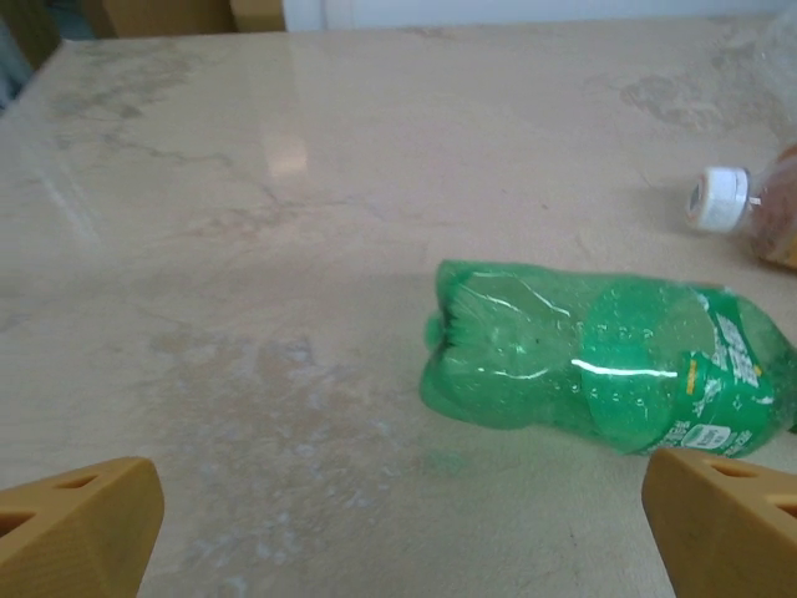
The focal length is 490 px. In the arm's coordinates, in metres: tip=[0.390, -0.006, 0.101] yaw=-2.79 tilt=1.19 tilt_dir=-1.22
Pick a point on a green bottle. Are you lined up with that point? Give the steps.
Green bottle: at (638, 364)
Where the gripper would land if lowered straight down: (397, 577)
Gap right in the picture ≈ 0.073 m
Gap up in the picture ≈ 0.046 m
Picture right, in the arm's axes = (cos(yaw), sin(yaw)) = (cos(-2.79), sin(-2.79)) = (-0.939, -0.344)
Picture up, in the arm's axes = (-sin(yaw), cos(yaw)) = (0.344, -0.939)
Move = gap right × picture right + gap up × picture up = 0.073 × (-0.939, -0.344) + 0.046 × (0.344, -0.939) = (-0.053, -0.068) m
Goal = tip + move = (0.390, -0.006) + (-0.053, -0.068) = (0.337, -0.074) m
Length of the move = √((-0.053)² + (-0.068)²) = 0.086 m
Lined up (within 0.02 m)? 0.086 ≥ 0.02, so no
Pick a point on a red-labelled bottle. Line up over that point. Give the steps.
Red-labelled bottle: at (751, 206)
Where the gripper would land if lowered straight down: (397, 577)
Gap right in the picture ≈ 0.164 m
Gap up in the picture ≈ 0.143 m
Picture right, in the arm's axes = (cos(yaw), sin(yaw)) = (cos(-2.79), sin(-2.79)) = (-0.939, -0.344)
Picture up, in the arm's axes = (-sin(yaw), cos(yaw)) = (0.344, -0.939)
Move = gap right × picture right + gap up × picture up = 0.164 × (-0.939, -0.344) + 0.143 × (0.344, -0.939) = (-0.105, -0.191) m
Goal = tip + move = (0.390, -0.006) + (-0.105, -0.191) = (0.285, -0.197) m
Length of the move = √((-0.105)² + (-0.191)²) = 0.218 m
Lined up before the move (within 0.02 m)? 0.218 ≥ 0.02, so no
